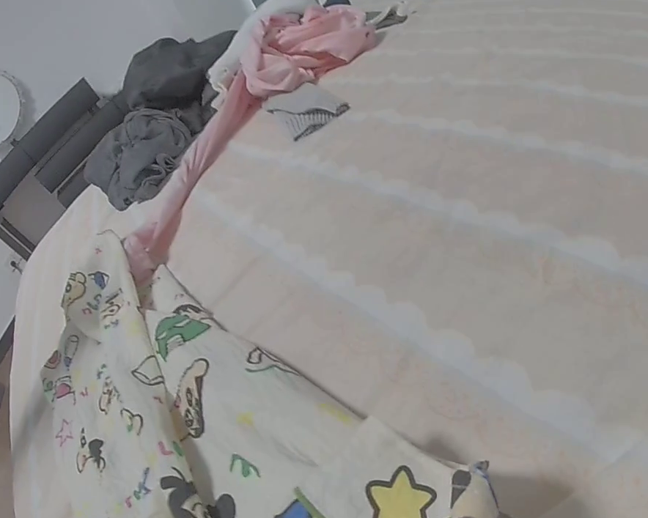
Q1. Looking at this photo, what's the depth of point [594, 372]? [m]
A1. 0.113 metres

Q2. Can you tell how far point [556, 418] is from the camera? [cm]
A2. 11.2 centimetres

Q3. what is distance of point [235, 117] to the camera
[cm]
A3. 57.8 centimetres

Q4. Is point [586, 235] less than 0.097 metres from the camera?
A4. no

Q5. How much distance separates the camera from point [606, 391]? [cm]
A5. 10.6 centimetres

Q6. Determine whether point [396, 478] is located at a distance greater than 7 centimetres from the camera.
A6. yes

